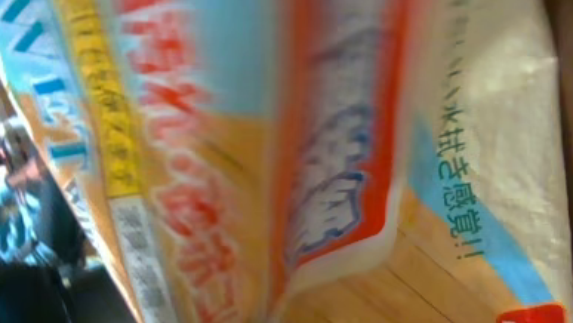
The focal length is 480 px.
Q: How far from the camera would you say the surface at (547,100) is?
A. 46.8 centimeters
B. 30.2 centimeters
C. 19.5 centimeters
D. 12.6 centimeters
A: D
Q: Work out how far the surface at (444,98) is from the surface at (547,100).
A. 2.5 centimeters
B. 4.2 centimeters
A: A
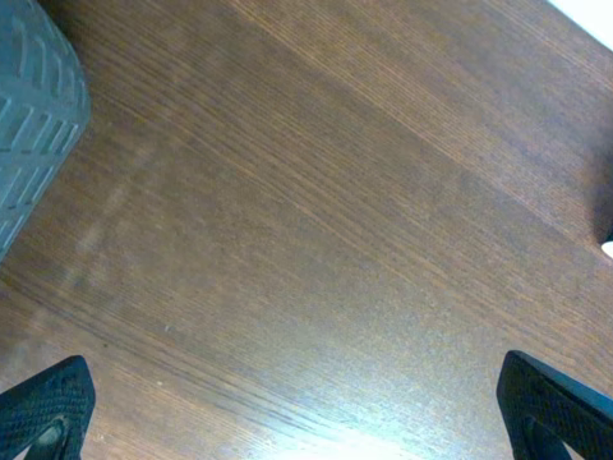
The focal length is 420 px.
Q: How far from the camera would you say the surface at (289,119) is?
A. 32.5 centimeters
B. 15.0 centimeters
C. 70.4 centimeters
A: A
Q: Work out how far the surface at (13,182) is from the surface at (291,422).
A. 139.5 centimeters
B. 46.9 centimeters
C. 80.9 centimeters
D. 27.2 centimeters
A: D
